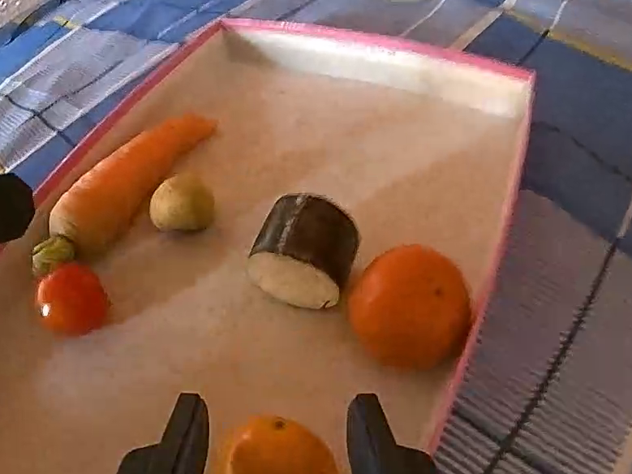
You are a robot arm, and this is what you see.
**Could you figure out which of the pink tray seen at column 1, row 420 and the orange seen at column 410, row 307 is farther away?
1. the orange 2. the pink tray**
2. the pink tray

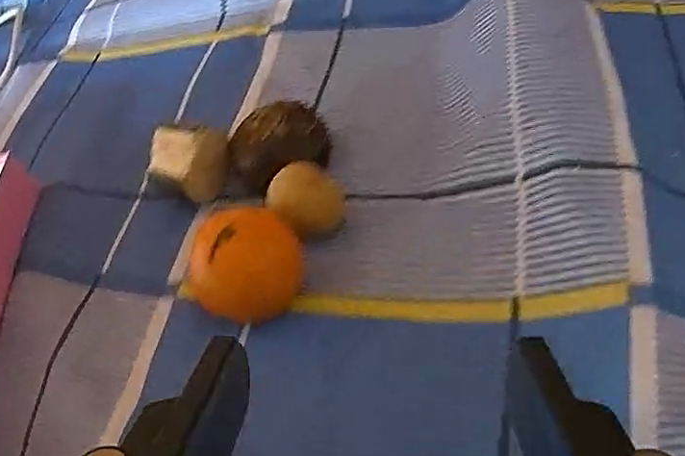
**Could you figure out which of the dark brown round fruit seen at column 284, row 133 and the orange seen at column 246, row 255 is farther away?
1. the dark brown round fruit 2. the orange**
1. the dark brown round fruit

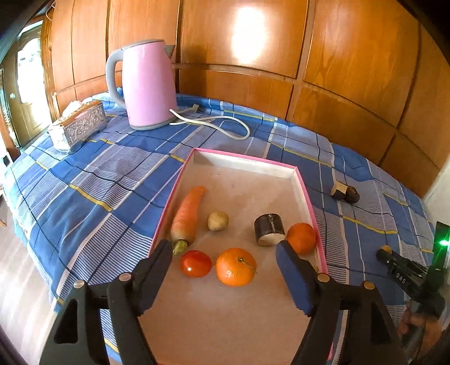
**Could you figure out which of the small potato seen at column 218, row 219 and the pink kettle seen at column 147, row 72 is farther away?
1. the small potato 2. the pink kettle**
2. the pink kettle

